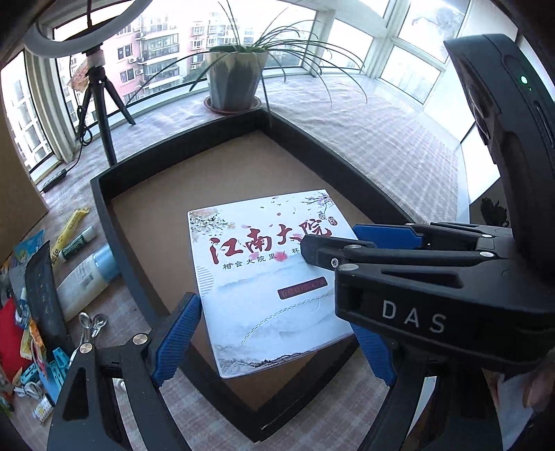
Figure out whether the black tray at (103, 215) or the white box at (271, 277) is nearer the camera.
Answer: The white box sits closer.
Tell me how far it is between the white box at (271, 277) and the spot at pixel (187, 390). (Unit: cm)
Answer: Roughly 15.6 centimetres in a straight line.
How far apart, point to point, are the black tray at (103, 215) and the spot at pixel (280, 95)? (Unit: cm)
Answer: Straight line: 49.3 centimetres.
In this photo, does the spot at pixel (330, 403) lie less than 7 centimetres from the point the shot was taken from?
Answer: no
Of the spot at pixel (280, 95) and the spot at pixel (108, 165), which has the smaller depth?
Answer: Should be the spot at pixel (108, 165).
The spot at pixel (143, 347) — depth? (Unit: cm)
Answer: It's about 6.0 centimetres away.
